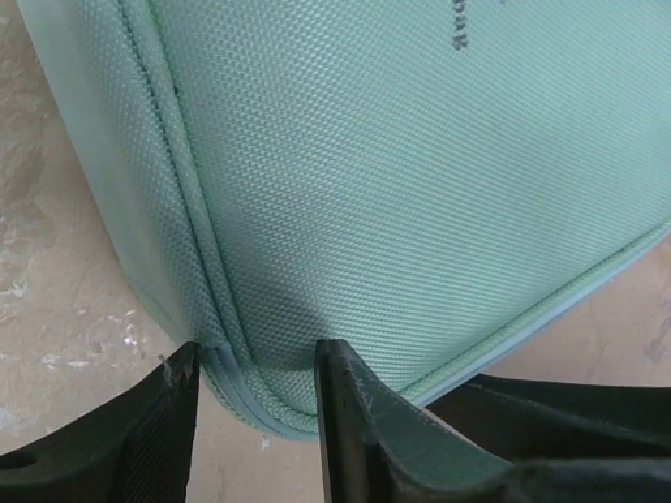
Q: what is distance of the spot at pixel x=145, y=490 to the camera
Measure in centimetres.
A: About 8.2 centimetres
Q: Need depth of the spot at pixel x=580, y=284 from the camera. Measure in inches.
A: About 8.4 inches
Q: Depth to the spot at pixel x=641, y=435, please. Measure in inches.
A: About 7.1 inches
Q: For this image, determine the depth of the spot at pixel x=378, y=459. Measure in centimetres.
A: About 7.7 centimetres
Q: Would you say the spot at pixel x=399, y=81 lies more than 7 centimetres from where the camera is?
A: Yes
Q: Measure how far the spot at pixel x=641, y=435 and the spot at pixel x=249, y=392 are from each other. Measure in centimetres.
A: About 12.5 centimetres
